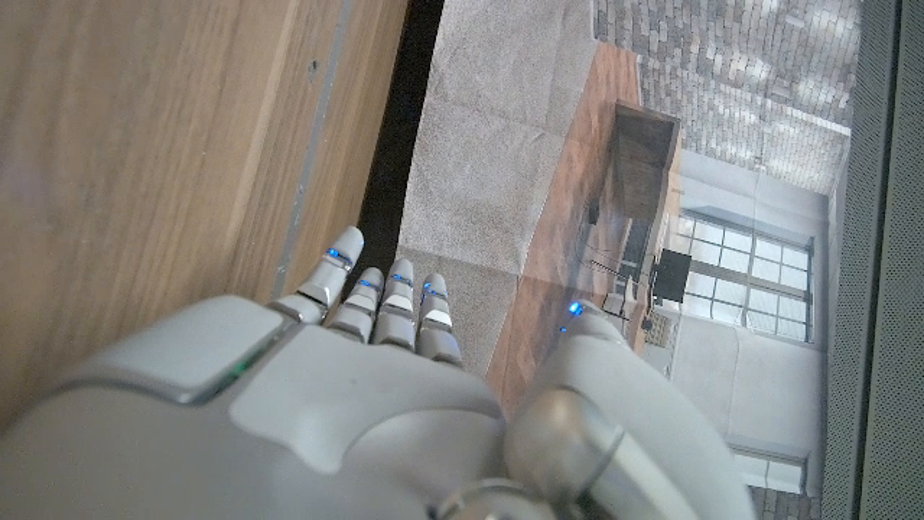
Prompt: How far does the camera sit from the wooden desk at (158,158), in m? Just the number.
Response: 0.125

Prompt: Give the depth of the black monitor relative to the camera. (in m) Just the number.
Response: 0.541

